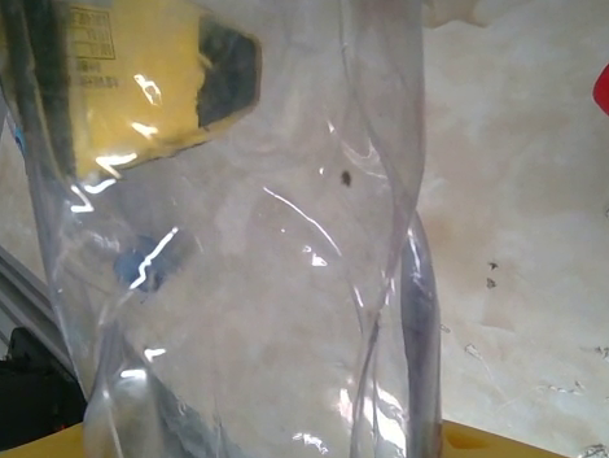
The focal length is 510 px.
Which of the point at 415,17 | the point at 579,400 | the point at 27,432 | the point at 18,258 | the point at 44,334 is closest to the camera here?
the point at 579,400

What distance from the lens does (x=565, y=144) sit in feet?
0.71

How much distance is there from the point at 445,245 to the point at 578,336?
0.221ft

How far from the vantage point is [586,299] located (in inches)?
8.17

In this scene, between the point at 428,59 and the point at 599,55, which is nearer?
the point at 599,55

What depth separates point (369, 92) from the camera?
0.28 meters

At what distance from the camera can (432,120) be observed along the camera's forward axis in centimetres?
25.6

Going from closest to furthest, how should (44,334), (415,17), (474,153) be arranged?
(474,153) → (415,17) → (44,334)

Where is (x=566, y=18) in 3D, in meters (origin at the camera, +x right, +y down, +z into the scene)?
(0.111, -0.089, 0.223)

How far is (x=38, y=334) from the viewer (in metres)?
0.48

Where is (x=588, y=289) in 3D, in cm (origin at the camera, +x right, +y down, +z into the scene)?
(11.4, 2.4, 20.7)

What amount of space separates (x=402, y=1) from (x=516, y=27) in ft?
0.21

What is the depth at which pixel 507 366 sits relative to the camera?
0.22 meters

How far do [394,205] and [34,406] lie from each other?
1.142 feet

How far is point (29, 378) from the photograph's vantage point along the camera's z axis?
1.381 feet

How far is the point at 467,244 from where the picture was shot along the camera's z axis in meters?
0.24

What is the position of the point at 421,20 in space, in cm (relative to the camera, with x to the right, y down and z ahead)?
(5.9, -10.6, 26.4)

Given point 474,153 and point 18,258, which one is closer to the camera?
point 474,153

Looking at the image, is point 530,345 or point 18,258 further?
point 18,258

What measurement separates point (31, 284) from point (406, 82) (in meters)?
0.44

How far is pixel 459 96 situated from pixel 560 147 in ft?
0.17

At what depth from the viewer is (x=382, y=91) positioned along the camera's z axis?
273 mm

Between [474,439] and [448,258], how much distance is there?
6.70 inches
